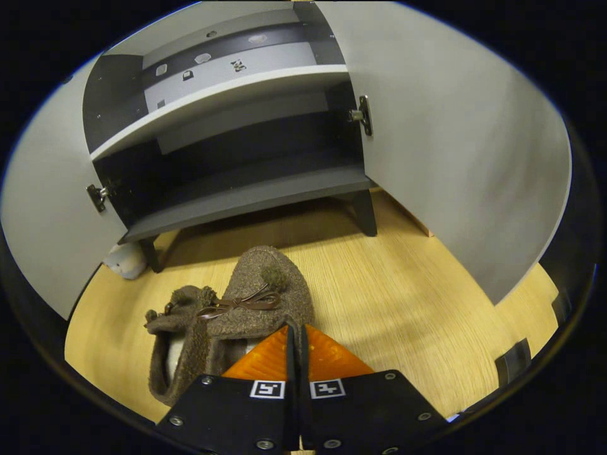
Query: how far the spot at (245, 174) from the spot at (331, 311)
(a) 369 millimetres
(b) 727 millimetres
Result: a
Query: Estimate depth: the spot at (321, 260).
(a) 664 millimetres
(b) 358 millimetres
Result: b
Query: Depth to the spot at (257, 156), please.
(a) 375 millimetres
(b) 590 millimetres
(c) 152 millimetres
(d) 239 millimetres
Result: b
